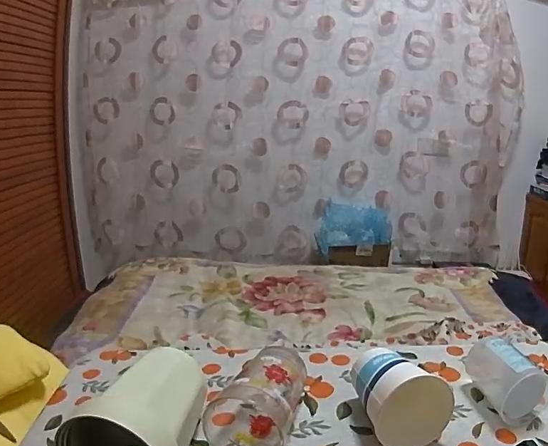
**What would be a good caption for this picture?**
Four containers lie on their sides on a colourful bed in front of a circle-patterned curtain.

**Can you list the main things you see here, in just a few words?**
Containers, floral bedding, patterned curtain, yellow cushion, cardboard box, blue plastic

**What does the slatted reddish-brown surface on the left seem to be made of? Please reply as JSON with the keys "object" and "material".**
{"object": "slatted reddish-brown surface", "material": "wood"}

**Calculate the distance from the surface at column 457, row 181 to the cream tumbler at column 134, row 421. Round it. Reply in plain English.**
About 7 ft.

